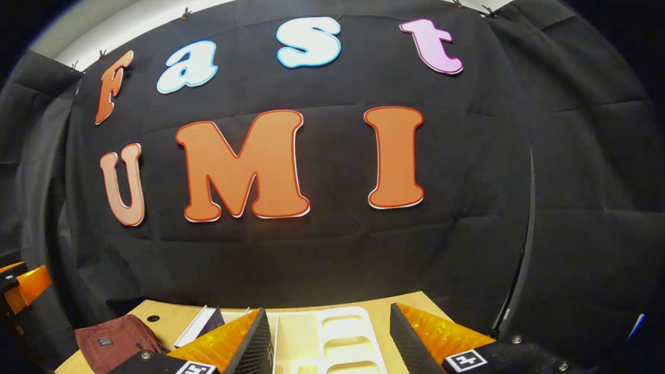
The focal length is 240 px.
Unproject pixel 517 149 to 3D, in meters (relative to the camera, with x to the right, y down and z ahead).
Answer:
(0.648, -0.163, 0.637)

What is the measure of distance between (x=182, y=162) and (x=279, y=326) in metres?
0.563

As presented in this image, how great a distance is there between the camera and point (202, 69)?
22.66 inches

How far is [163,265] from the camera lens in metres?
0.629

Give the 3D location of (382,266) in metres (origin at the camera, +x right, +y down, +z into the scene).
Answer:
(0.160, 0.279, 0.690)

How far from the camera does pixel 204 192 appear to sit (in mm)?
601

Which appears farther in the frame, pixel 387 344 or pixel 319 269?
pixel 319 269

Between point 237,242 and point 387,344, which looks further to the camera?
point 237,242

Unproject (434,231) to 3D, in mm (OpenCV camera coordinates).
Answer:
(318, 149, 676)

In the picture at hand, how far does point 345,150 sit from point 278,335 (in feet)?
1.766

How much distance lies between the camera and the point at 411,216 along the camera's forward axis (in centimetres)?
66.1

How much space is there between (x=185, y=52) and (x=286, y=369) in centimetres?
107.7

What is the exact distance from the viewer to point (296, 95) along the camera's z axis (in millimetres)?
594

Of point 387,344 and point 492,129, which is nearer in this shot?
point 387,344

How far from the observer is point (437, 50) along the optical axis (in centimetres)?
59.9

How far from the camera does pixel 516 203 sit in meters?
0.661

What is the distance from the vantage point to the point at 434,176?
25.40 inches

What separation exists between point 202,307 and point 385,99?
99.5 centimetres

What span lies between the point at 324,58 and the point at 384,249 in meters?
0.657

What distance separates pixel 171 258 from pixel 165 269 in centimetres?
7.0

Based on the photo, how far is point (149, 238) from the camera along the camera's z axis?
61.4 cm
